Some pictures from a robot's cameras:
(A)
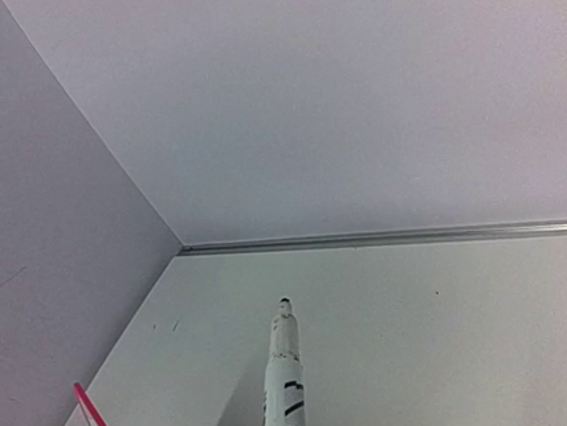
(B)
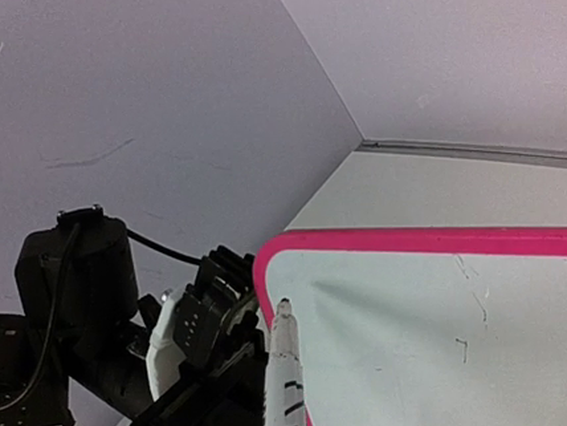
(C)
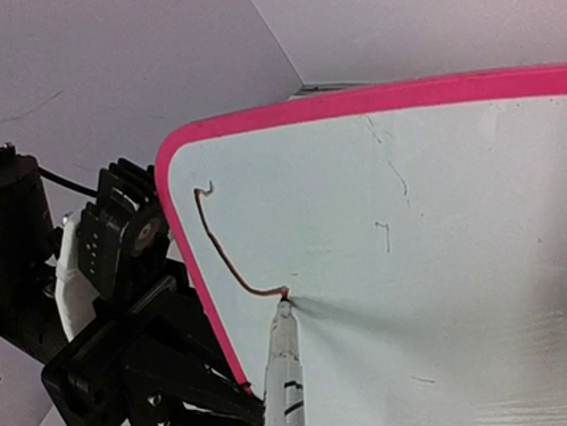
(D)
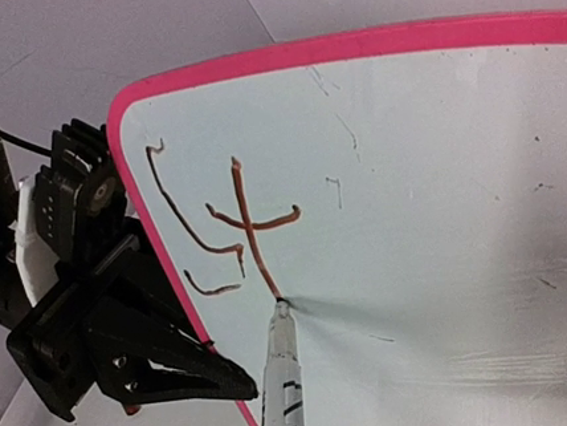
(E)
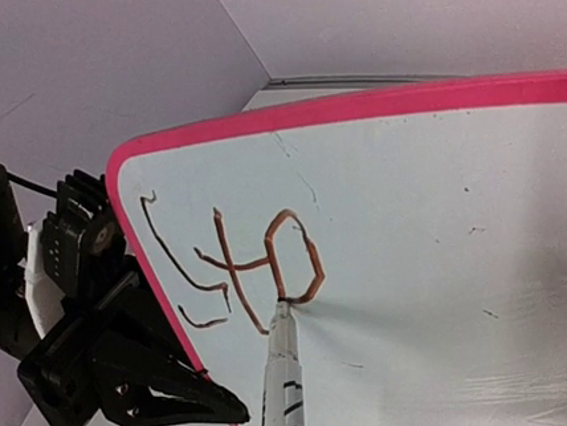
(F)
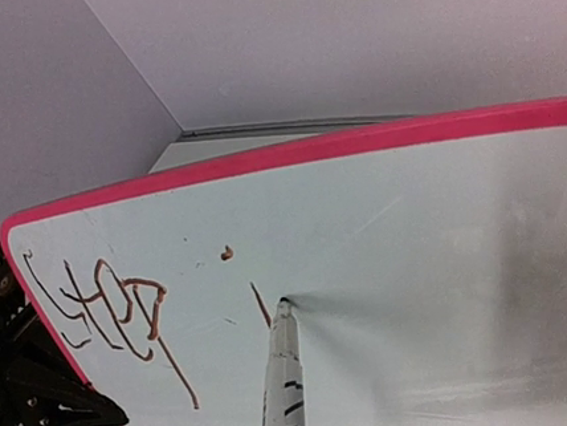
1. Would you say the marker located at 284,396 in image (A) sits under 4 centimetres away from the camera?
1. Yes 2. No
2. No
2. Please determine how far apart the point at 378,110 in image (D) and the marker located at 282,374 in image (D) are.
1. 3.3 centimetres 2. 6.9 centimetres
2. 6.9 centimetres
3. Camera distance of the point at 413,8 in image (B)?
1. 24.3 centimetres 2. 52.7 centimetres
2. 52.7 centimetres
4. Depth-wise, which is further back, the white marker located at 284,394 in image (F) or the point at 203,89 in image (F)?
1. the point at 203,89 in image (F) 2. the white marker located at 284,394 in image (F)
1. the point at 203,89 in image (F)
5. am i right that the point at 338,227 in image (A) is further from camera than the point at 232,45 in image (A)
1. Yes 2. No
1. Yes
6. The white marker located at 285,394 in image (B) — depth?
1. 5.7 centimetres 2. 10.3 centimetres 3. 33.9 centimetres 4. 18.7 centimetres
2. 10.3 centimetres
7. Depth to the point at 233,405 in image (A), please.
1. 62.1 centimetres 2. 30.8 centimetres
1. 62.1 centimetres
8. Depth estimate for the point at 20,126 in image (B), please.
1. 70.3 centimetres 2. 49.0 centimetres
2. 49.0 centimetres
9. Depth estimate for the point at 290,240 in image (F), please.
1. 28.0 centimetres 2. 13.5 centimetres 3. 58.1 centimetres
2. 13.5 centimetres
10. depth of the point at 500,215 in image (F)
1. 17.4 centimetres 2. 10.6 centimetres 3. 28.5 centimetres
2. 10.6 centimetres
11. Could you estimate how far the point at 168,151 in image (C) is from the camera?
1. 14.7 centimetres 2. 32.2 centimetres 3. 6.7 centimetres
1. 14.7 centimetres
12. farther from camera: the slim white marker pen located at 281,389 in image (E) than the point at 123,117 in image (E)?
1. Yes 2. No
2. No
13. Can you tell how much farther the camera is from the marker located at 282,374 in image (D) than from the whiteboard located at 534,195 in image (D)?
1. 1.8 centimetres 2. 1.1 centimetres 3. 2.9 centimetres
3. 2.9 centimetres
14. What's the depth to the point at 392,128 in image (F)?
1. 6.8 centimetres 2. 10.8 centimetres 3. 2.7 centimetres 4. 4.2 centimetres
2. 10.8 centimetres
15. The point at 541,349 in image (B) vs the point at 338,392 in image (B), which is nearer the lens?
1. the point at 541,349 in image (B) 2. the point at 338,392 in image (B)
1. the point at 541,349 in image (B)
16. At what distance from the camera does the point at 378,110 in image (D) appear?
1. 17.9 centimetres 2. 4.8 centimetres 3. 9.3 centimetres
3. 9.3 centimetres
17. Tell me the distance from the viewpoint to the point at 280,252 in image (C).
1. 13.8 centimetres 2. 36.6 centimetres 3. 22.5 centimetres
1. 13.8 centimetres
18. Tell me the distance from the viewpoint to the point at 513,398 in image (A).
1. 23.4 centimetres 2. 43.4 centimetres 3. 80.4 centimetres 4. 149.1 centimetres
2. 43.4 centimetres
